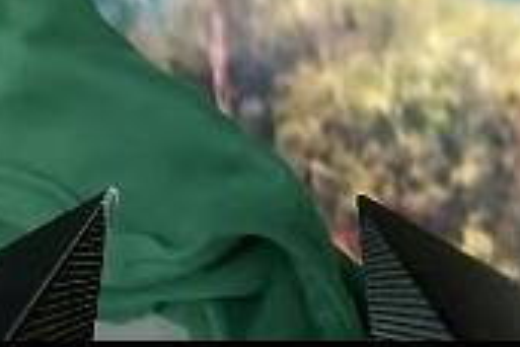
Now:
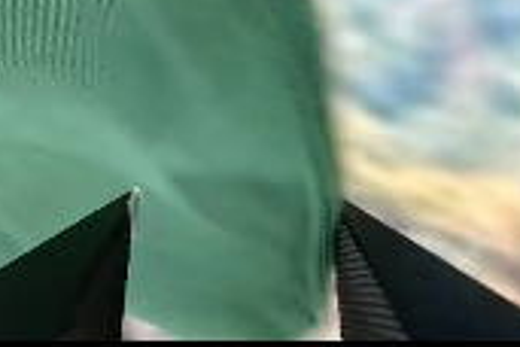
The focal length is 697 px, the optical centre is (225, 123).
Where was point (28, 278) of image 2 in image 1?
on the gripper
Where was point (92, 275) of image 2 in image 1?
on the gripper
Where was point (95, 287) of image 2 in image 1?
on the gripper
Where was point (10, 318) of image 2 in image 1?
on the gripper
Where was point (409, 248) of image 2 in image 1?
on the gripper
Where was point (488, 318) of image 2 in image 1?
on the gripper
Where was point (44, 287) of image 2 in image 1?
on the gripper
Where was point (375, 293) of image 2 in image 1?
on the gripper
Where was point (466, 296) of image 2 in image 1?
on the gripper
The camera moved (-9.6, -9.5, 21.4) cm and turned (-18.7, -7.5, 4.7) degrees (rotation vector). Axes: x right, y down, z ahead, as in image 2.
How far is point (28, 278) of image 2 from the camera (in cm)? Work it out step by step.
Match in image 1: it moves with the camera, so can't triangulate
Estimated depth ≈ 14.1 cm
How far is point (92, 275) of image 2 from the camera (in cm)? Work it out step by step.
Match in image 1: it moves with the camera, so can't triangulate
Estimated depth ≈ 15.4 cm
